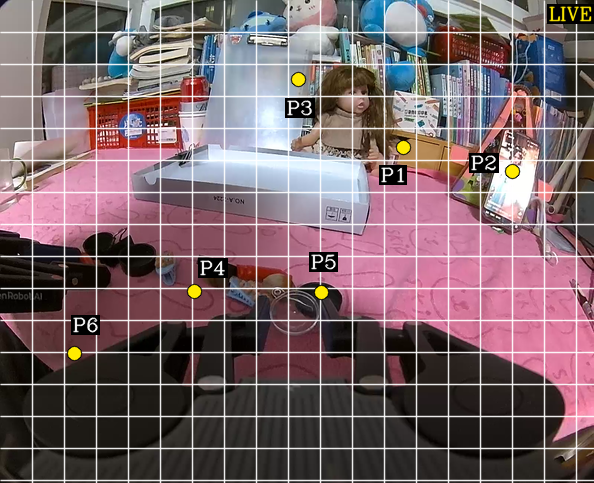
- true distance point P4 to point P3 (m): 0.552
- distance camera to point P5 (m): 0.197
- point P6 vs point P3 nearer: point P6
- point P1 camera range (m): 0.602
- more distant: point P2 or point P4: point P2
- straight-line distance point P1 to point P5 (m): 0.533
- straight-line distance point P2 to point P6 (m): 0.574
